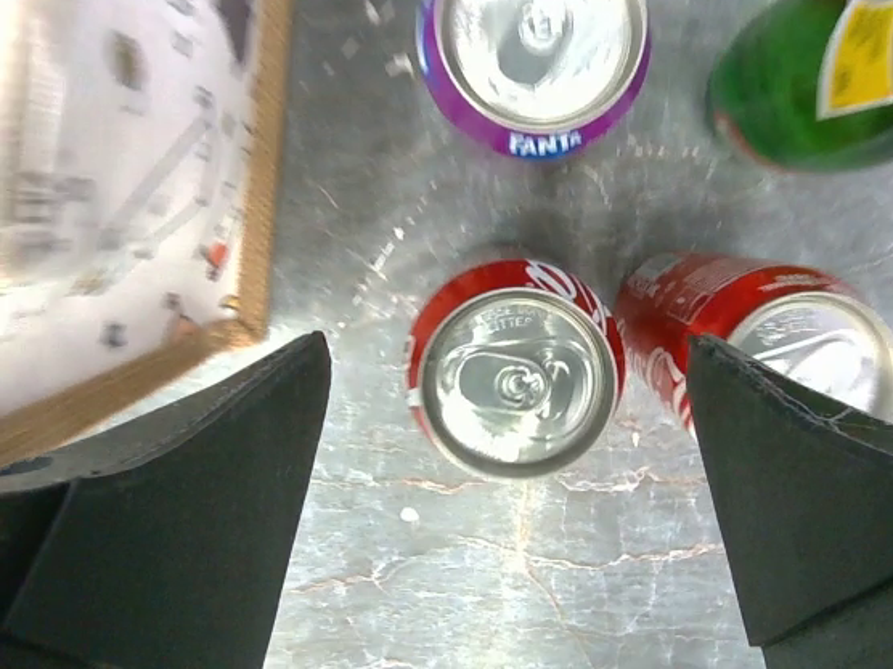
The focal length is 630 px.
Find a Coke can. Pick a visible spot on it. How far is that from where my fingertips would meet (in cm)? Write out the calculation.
Where the fingertips would meet: at (506, 357), depth ≈ 14.9 cm
Coke can: at (516, 352), depth ≈ 16.7 cm
Forward = object depth - fingertip depth = 16.7 - 14.9 = 1.8 cm
Right of the fingertips ≈ 0.2 cm
Down from the fingertips ≈ 0.1 cm
Straight-line distance = √(forward² + right² + down²) = √(1.8² + 0.2² + 0.1²) = 1.8 cm
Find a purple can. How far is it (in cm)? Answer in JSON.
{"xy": [534, 36], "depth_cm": 15.9}
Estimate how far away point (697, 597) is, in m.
0.302
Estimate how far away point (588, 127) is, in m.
0.168
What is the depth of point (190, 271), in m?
0.229
